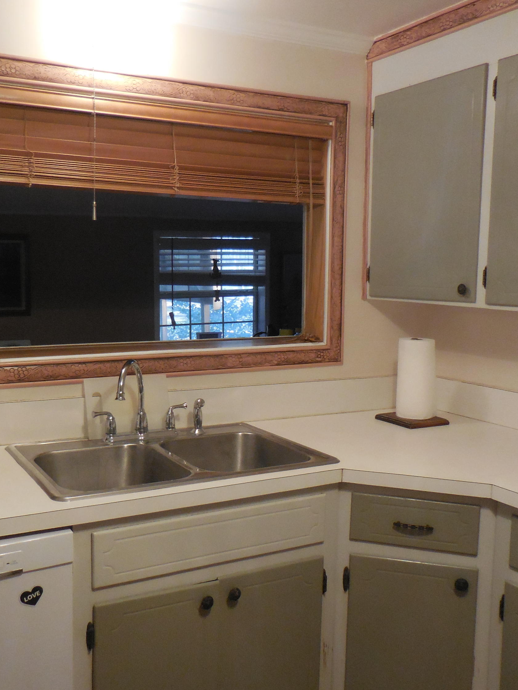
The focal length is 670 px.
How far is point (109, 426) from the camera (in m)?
2.068
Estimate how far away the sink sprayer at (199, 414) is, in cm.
222.0
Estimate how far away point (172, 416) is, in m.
2.175
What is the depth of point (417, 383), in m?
2.356
